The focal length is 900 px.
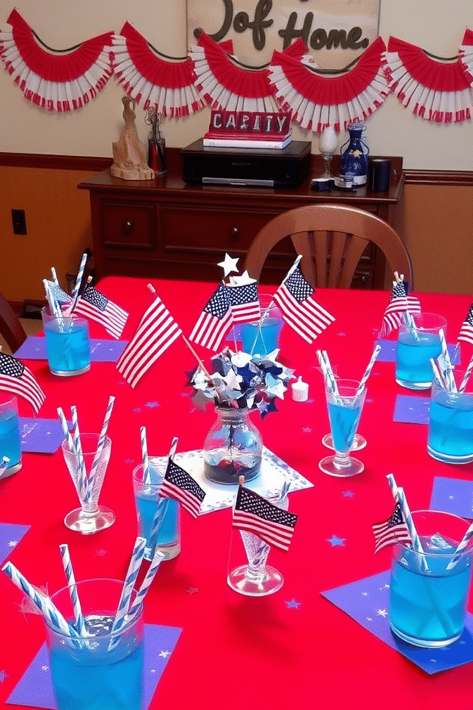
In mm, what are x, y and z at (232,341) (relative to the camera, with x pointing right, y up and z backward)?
(-8, 29, -1960)

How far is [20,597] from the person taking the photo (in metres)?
1.14

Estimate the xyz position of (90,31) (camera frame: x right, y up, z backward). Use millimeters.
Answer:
(-599, 1325, -3738)

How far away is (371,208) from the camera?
3.23 meters

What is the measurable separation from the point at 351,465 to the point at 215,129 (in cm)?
226

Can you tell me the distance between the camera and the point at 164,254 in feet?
11.3

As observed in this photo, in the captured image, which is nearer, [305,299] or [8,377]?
[8,377]

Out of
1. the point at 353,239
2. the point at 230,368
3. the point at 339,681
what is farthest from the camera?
the point at 353,239

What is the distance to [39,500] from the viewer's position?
1355 mm

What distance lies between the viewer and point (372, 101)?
3623mm

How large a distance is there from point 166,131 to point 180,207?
61 cm

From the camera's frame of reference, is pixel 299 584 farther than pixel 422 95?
No

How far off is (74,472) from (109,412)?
10cm

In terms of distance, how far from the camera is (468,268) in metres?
3.80

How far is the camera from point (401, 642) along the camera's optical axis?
3.48ft

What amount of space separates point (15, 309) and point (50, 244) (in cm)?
36

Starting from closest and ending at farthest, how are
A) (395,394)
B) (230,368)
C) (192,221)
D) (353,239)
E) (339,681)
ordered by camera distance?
(339,681) → (230,368) → (395,394) → (353,239) → (192,221)

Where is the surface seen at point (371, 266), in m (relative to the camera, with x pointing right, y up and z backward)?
(0.49, 0.32, -3.29)

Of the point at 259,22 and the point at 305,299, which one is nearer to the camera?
the point at 305,299

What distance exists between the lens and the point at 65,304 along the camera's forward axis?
1.91m

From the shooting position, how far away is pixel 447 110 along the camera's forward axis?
3.60 m

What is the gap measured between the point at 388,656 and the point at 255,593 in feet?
0.62

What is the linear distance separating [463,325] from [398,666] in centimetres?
94
